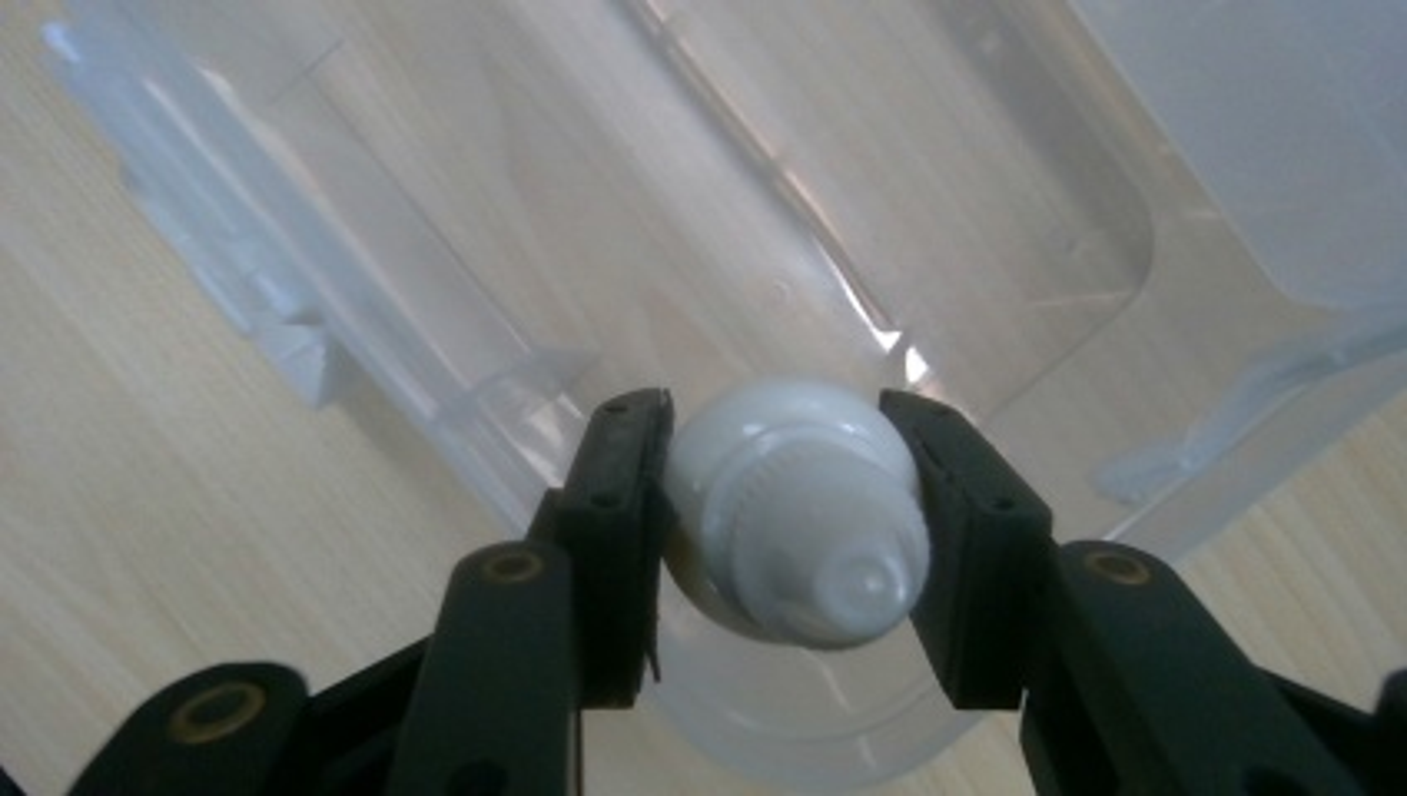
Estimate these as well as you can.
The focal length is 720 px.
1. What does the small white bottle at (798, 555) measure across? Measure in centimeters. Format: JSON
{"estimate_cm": 2.6}
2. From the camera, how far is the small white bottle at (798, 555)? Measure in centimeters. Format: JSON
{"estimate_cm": 7.1}
